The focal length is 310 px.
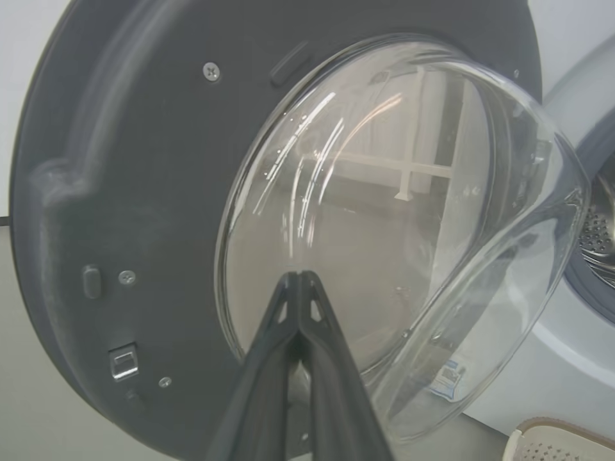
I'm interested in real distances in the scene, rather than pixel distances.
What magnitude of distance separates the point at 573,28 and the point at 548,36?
0.023m

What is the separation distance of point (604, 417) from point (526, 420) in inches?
4.33

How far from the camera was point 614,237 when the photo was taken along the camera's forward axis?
369 millimetres

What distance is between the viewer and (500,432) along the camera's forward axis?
0.538 m

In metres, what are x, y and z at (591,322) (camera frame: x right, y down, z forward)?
(0.386, 0.125, 0.405)

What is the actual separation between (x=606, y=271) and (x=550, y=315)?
0.091 m

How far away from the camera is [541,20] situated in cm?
33.5

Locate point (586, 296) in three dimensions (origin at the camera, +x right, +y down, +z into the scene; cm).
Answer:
(37.5, 8.9, 40.4)

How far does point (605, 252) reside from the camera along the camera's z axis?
379 mm

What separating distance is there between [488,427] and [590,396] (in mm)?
190

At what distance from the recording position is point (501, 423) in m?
0.533

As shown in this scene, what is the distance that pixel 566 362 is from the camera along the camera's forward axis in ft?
1.417

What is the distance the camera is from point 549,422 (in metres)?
0.453

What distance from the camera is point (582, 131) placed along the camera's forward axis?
1.156 ft

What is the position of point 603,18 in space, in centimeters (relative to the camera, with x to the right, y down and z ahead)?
(29.6, -21.3, 30.3)

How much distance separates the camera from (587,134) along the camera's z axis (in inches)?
13.83
